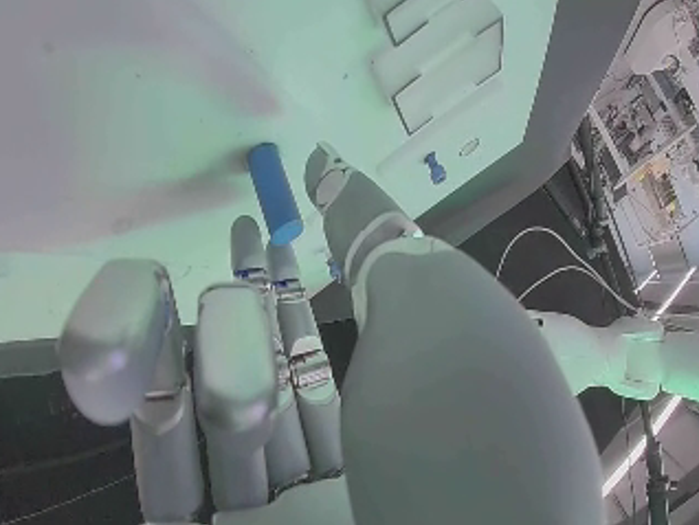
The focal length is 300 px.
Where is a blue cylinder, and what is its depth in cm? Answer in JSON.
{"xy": [267, 170], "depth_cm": 12.9}
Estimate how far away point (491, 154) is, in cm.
31.0
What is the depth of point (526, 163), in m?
0.422
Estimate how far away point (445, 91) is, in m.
0.147
